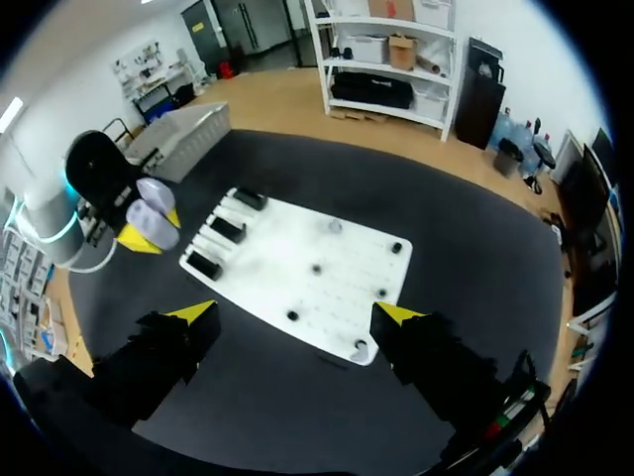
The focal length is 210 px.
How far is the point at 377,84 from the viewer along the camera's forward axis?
146.0 centimetres

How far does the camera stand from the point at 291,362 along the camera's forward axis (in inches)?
7.85

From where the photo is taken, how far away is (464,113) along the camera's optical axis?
1.214 m

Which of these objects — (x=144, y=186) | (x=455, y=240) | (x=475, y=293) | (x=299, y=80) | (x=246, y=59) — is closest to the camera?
(x=144, y=186)

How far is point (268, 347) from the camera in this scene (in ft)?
0.695

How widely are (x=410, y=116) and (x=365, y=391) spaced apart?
195.8 cm

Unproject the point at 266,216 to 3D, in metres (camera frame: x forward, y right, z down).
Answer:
(0.299, -0.052, -0.021)

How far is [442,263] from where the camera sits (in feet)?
0.737

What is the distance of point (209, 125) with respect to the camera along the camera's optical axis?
421 millimetres

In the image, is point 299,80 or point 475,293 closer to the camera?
point 475,293

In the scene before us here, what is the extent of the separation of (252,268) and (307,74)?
3532 mm

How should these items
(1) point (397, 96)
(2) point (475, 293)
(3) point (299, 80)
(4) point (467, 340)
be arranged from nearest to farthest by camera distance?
(4) point (467, 340)
(2) point (475, 293)
(1) point (397, 96)
(3) point (299, 80)

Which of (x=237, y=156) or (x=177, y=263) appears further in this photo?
(x=237, y=156)

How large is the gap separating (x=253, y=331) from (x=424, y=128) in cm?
207.0

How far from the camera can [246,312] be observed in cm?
23.7

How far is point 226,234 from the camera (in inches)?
10.69

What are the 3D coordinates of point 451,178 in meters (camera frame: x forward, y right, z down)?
(0.290, 0.257, -0.091)

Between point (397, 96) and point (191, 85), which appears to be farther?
point (191, 85)

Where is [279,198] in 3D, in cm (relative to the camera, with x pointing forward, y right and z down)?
(32.3, -3.6, -5.1)

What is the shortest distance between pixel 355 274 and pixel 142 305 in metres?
0.340

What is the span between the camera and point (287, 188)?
331 mm

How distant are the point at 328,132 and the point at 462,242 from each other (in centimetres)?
168.1

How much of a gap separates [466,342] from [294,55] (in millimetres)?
4310
